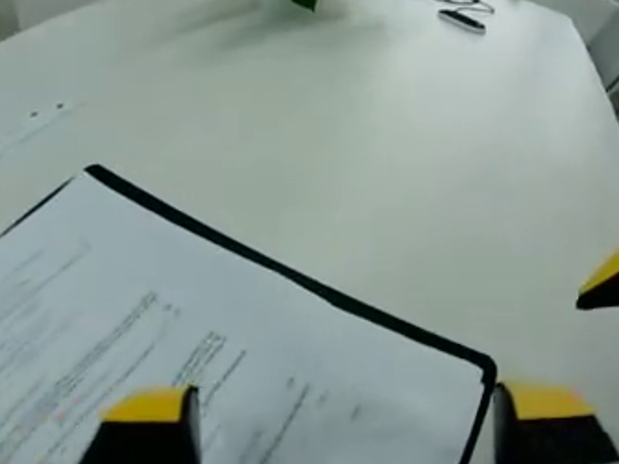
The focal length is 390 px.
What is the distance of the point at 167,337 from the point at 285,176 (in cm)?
15.0

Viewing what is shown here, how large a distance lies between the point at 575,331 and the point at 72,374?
27.7cm

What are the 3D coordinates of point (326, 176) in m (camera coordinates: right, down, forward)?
(0.012, -0.041, 0.285)

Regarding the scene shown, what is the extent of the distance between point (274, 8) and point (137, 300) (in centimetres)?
61.5

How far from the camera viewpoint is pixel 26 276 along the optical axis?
0.634ft

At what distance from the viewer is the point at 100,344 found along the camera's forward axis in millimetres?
169

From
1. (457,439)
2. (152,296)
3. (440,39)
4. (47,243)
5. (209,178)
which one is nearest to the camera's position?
(457,439)

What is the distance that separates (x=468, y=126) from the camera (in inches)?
14.04

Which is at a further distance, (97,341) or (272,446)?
(97,341)

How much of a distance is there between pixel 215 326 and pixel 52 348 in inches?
3.59

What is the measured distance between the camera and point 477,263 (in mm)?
230

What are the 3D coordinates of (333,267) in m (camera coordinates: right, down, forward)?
(0.014, 0.020, 0.225)

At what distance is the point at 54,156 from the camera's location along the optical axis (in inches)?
11.61

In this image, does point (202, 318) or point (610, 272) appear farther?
point (202, 318)

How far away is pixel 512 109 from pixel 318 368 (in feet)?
1.266

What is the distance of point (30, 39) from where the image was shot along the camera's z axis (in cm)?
59.5

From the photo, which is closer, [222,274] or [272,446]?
[272,446]

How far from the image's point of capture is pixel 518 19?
857 millimetres

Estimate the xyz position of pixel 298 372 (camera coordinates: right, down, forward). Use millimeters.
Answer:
(-6, 62, 166)

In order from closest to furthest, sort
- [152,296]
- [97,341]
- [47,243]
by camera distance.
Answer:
[97,341] → [152,296] → [47,243]

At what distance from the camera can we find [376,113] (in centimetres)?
36.0

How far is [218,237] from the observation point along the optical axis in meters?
0.236

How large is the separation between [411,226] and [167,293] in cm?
15.7
